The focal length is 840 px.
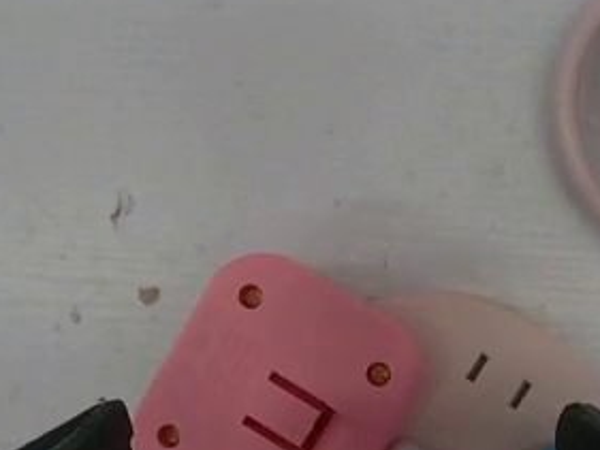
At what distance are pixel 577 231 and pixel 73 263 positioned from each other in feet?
0.48

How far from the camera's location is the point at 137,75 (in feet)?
0.84

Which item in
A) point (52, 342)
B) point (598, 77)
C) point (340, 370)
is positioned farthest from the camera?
point (52, 342)

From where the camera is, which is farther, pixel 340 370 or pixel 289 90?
pixel 289 90

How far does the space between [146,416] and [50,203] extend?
8.5 cm

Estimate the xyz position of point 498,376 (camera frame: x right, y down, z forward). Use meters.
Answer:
(0.050, 0.038, 0.206)

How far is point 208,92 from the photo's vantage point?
0.830 feet

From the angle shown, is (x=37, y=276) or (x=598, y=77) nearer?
(x=598, y=77)

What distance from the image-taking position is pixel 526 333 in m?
0.21

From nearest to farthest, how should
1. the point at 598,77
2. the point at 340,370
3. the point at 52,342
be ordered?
the point at 340,370 < the point at 598,77 < the point at 52,342

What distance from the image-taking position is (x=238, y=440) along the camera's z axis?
197 mm

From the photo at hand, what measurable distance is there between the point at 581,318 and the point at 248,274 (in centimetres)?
9.6

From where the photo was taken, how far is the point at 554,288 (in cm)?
23.2

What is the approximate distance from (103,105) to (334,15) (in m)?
0.07

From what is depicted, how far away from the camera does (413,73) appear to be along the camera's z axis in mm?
244

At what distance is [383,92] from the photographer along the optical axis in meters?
0.24

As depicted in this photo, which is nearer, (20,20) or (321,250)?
(321,250)

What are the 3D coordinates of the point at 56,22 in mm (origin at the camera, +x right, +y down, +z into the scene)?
(-72, -59, 262)

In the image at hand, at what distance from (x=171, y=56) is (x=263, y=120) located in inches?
1.32

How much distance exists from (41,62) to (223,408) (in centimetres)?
12.6

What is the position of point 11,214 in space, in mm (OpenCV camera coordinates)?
(-86, -3, 260)

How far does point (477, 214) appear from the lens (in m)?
0.24

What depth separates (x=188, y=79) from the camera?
0.25m
